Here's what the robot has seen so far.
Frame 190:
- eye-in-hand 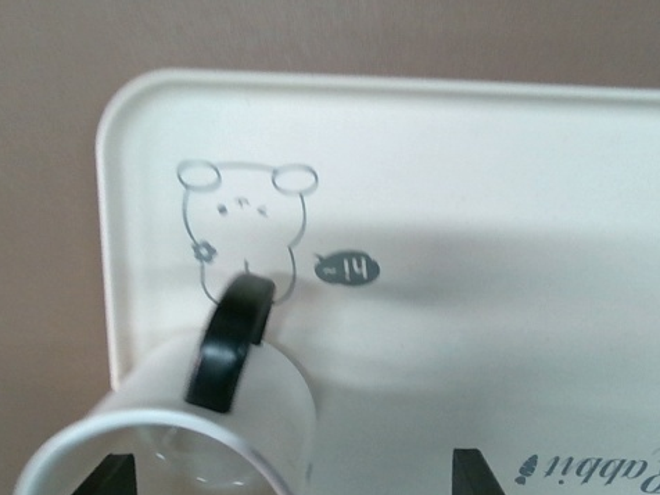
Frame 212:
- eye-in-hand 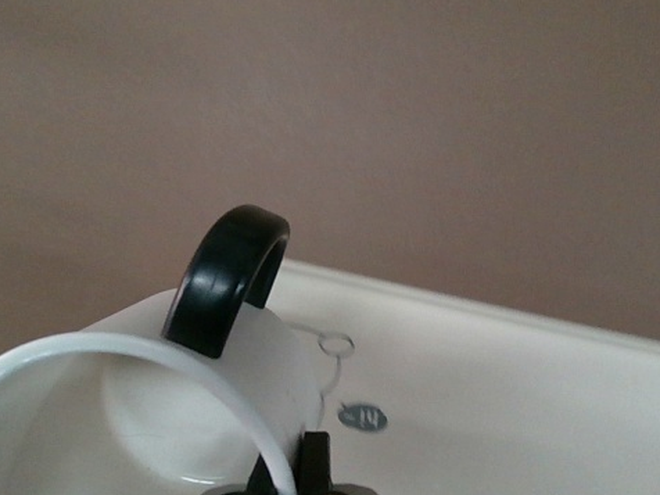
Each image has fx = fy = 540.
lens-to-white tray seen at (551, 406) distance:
11.9 inches
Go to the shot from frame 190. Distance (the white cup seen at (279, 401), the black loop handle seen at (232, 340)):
1.7 inches
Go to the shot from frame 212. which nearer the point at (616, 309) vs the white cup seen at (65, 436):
the white cup seen at (65, 436)
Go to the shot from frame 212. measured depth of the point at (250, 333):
6.1 inches
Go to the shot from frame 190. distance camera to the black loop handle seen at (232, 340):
6.8 inches
